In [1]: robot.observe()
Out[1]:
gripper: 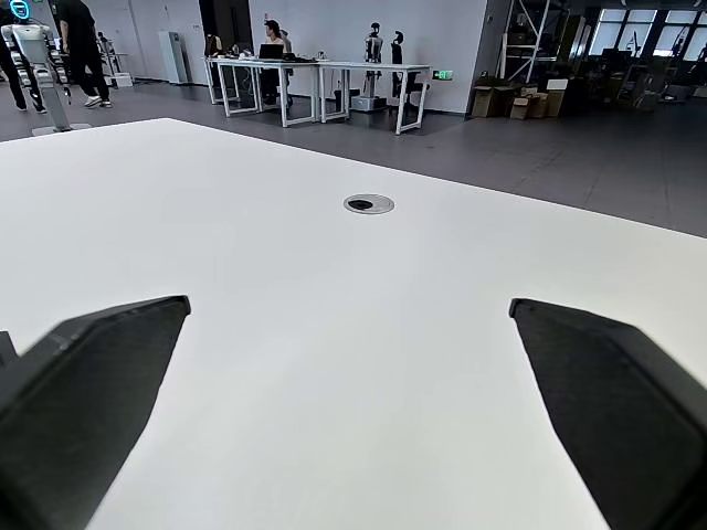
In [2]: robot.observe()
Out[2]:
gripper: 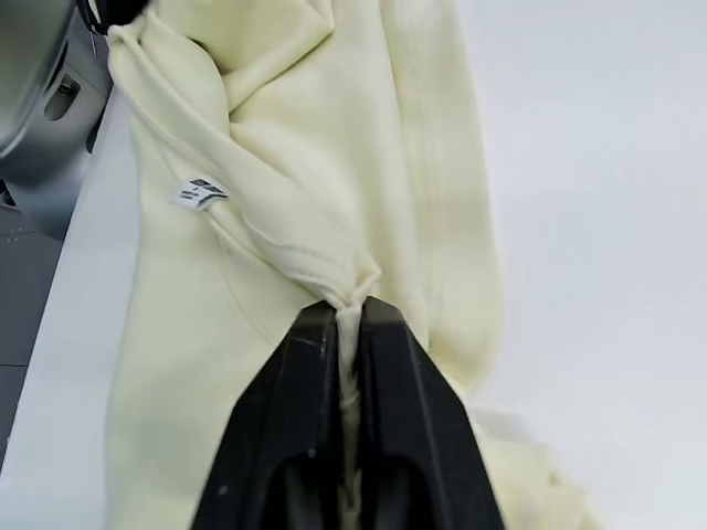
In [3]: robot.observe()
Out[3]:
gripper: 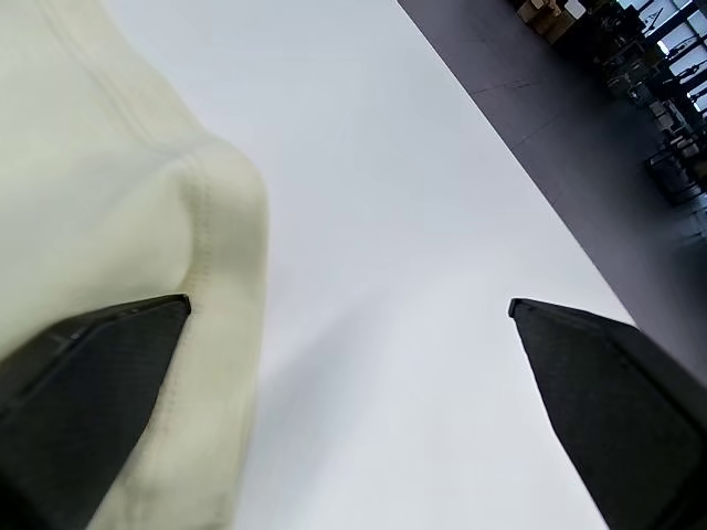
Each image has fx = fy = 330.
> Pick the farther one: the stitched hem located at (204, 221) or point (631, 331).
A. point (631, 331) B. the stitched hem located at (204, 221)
B
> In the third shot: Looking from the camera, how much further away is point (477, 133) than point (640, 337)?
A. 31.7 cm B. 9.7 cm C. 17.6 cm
C
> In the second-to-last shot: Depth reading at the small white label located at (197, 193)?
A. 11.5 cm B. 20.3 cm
A
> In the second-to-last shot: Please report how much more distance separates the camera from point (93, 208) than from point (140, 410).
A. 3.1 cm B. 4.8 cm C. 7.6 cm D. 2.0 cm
B
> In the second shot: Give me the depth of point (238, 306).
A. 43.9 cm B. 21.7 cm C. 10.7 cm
C
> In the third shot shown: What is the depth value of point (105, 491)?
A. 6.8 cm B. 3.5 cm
A
